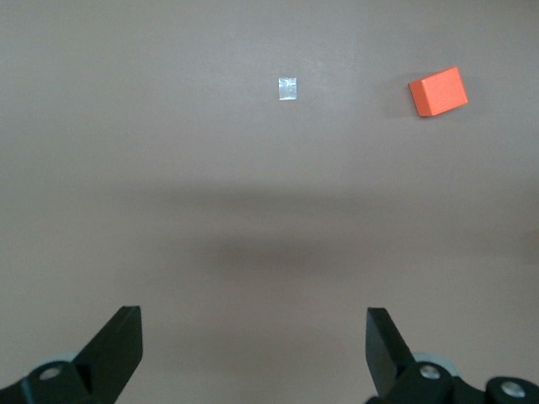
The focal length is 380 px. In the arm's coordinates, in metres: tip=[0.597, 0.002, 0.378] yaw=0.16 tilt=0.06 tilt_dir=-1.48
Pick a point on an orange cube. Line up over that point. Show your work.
Orange cube: at (438, 93)
Spot straight below the gripper: (273, 174)
Offset right in the picture: about 0.213 m
Offset up in the picture: about 0.108 m
Picture right, in the arm's axes = (cos(yaw), sin(yaw)) = (cos(0.16), sin(0.16)) = (0.987, 0.159)
Picture up, in the arm's axes = (-sin(yaw), cos(yaw)) = (-0.159, 0.987)
Move = offset right * picture right + offset up * picture up = 0.213 * (0.987, 0.159) + 0.108 * (-0.159, 0.987) = (0.193, 0.140) m
Target = tip + move = (0.597, 0.002) + (0.193, 0.140) = (0.790, 0.142) m
Length of the move = sqrt(0.193^2 + 0.140^2) = 0.238 m
Lined up before the move (within 0.02 m)? 0.238 >= 0.02, so no
